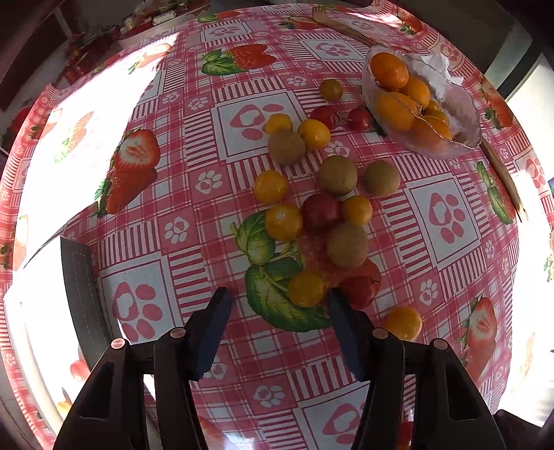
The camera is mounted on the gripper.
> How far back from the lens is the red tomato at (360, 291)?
Depth: 11.2 centimeters.
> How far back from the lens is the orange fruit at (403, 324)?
Depth: 10.3 centimeters.
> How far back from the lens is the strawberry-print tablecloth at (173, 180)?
Depth: 14.3 centimeters.
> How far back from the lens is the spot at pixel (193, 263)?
Depth: 12.9 centimeters.
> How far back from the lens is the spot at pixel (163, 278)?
Depth: 12.7 centimeters.
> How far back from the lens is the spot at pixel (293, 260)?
Depth: 13.0 centimeters.
